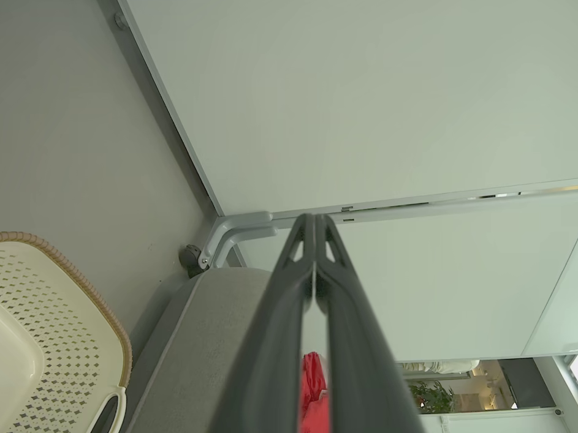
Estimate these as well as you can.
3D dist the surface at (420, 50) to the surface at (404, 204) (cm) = 43
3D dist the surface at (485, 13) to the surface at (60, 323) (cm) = 94
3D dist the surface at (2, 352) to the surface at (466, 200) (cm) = 106
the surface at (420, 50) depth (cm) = 63
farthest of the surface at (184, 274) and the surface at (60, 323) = surface at (184, 274)
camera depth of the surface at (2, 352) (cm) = 43
